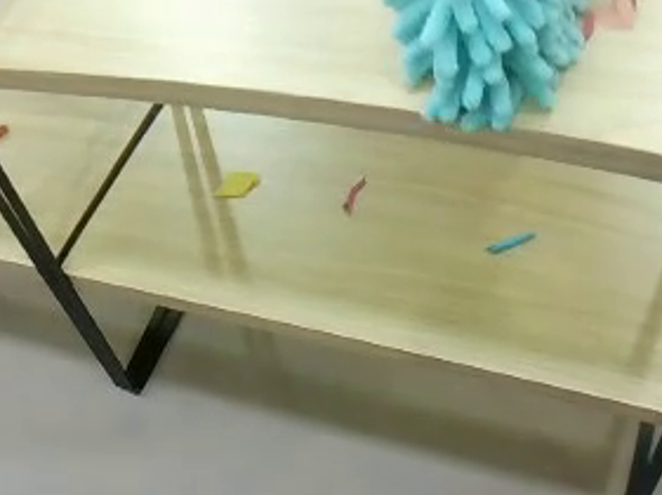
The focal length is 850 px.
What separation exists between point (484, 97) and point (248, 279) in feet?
0.789

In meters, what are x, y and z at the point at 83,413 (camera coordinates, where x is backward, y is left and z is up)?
(-0.665, 0.201, -0.134)

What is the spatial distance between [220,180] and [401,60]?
0.253 meters

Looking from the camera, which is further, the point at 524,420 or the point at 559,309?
the point at 524,420

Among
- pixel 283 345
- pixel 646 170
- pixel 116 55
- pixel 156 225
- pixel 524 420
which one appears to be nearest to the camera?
pixel 646 170

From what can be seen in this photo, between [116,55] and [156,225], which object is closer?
[116,55]

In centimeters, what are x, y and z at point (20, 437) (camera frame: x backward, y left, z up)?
(-65.8, 25.6, -15.4)

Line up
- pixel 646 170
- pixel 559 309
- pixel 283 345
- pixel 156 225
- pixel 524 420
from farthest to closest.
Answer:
1. pixel 283 345
2. pixel 524 420
3. pixel 156 225
4. pixel 559 309
5. pixel 646 170

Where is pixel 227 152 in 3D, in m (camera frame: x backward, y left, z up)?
(-0.599, 0.072, 0.068)

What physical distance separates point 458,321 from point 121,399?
0.317 metres

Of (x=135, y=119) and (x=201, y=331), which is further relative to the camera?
(x=201, y=331)

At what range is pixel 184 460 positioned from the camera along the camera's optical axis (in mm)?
627

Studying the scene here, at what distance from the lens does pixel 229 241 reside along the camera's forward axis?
545mm

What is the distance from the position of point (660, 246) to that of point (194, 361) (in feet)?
1.231

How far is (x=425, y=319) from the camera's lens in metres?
0.486

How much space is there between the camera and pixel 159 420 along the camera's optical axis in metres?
0.651

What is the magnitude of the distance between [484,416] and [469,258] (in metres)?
0.163

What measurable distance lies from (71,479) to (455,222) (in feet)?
1.167

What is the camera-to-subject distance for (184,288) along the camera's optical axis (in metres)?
0.525

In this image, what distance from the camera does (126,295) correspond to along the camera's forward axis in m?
0.538

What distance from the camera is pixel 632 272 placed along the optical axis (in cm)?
48.7

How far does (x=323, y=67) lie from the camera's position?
35.8 centimetres

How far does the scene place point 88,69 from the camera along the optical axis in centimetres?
38.5
